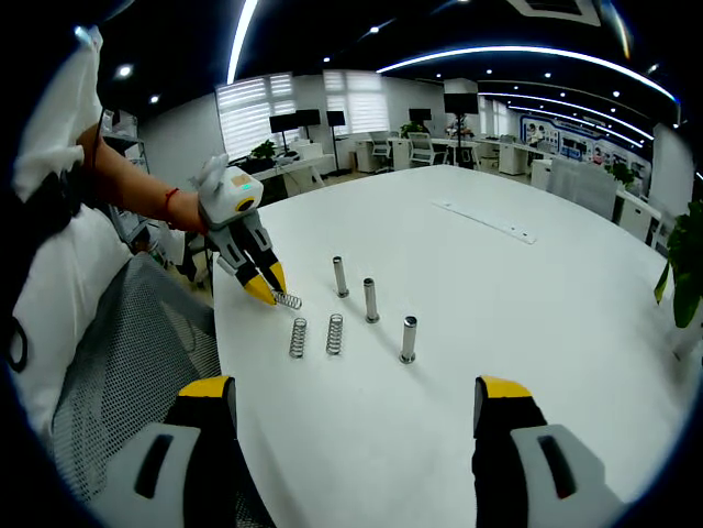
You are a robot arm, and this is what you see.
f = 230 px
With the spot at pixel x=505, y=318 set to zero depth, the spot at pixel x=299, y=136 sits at 386 centimeters.
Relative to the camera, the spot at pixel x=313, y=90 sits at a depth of 374 centimeters.
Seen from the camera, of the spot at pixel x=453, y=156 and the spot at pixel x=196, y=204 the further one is the spot at pixel x=453, y=156.
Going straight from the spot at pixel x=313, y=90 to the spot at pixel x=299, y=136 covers 114 centimeters.
